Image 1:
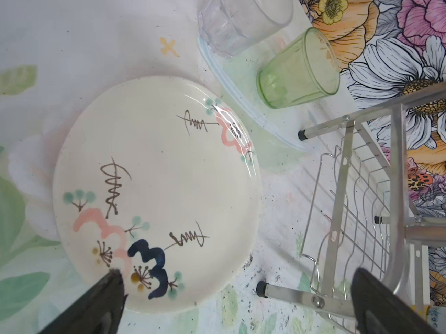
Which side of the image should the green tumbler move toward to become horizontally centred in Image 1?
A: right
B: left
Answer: B: left
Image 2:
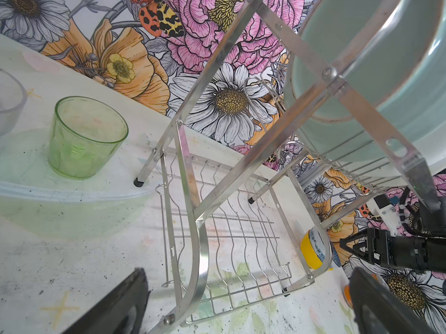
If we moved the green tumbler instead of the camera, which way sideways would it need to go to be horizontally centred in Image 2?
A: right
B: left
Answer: A: right
